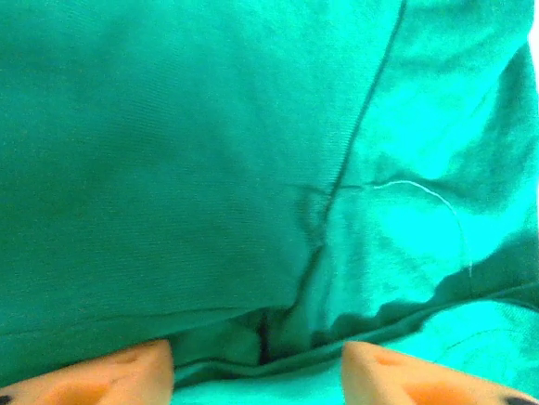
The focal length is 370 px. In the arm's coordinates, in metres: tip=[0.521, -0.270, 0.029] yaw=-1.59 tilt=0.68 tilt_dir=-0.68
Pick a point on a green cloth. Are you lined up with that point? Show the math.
Green cloth: pixel (141, 167)
Going straight down, the gripper lands at: (226, 340)
Gap right in the picture ≈ -0.027 m
Gap up in the picture ≈ 0.048 m
Picture right, in the arm's axes = (cos(yaw), sin(yaw)) = (cos(-1.59), sin(-1.59)) = (-0.019, -1.000)
Picture up, in the arm's axes = (-sin(yaw), cos(yaw)) = (1.000, -0.019)
Move = gap right · picture right + gap up · picture up = -0.027 · (-0.019, -1.000) + 0.048 · (1.000, -0.019) = (0.049, 0.026) m
New position = tip + move = (0.521, -0.270) + (0.049, 0.026) = (0.570, -0.244) m
Distance to move = √(0.049² + 0.026²) = 0.055 m
Lined up (within 0.02 m)? 0.055 ≥ 0.02, so no
